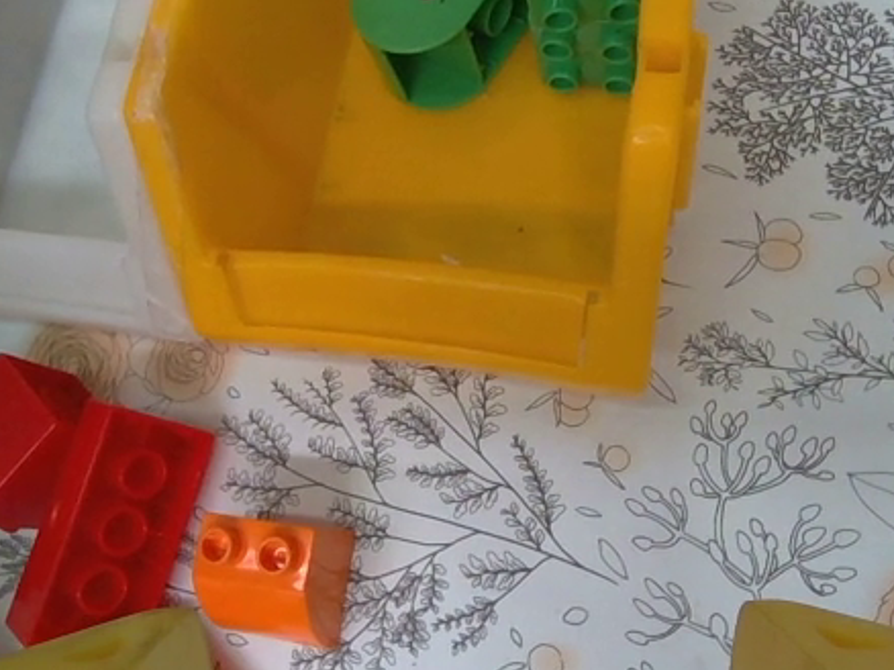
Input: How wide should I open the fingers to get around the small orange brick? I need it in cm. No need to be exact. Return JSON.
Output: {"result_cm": 4}
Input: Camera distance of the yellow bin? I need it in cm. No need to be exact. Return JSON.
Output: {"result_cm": 19}
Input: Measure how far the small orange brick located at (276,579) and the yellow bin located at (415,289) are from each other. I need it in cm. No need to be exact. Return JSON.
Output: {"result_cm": 8}
